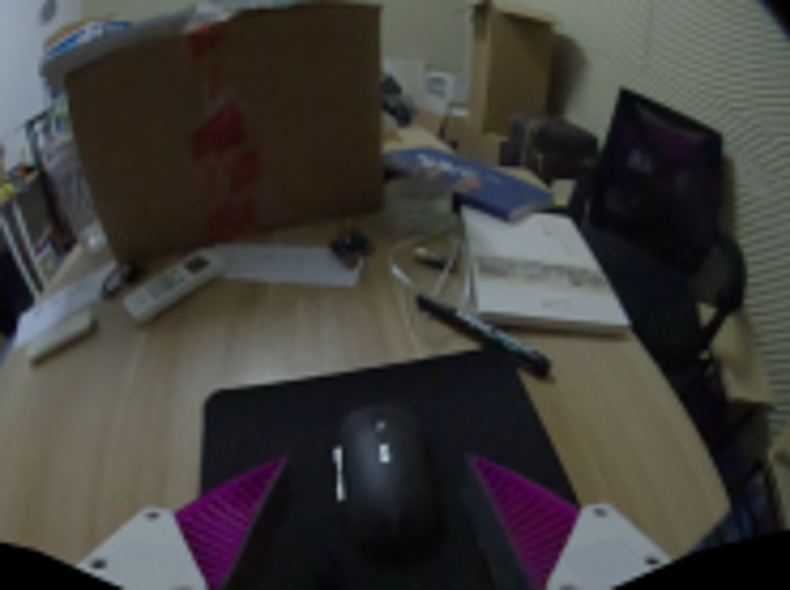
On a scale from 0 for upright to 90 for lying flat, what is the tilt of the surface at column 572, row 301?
89 degrees

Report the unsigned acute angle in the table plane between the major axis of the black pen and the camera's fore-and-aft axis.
51 degrees

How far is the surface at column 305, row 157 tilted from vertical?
1 degree

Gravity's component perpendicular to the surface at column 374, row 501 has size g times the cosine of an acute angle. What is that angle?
25 degrees

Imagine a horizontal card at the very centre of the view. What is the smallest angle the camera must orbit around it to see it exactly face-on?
51 degrees

